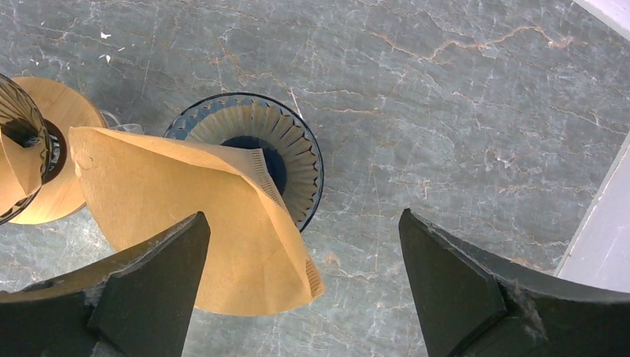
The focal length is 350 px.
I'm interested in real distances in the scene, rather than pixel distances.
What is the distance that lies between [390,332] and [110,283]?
15.64 inches

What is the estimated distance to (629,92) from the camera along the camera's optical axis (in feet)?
1.506

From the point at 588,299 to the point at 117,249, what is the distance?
169 millimetres

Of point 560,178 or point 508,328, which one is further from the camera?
point 560,178

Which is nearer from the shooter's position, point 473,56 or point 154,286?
point 154,286

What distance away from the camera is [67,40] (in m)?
0.370

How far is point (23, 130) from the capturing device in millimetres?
206

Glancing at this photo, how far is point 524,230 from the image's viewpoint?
17.24 inches

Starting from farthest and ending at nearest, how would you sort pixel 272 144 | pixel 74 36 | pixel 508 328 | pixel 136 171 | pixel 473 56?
pixel 473 56, pixel 74 36, pixel 272 144, pixel 136 171, pixel 508 328

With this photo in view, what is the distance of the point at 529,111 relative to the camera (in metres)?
0.440

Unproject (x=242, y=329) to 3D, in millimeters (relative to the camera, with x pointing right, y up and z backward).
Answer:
(-81, -170, -391)

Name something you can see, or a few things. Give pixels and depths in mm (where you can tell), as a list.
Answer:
- filter (233, 236)
- dripper (285, 143): 220 mm

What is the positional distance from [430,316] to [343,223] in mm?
294

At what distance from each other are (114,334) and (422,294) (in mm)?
95

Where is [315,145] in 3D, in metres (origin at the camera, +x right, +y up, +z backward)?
(0.000, 0.019, -0.203)

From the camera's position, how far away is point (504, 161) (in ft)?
1.428

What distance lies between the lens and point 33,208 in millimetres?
275

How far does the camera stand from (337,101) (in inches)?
16.07
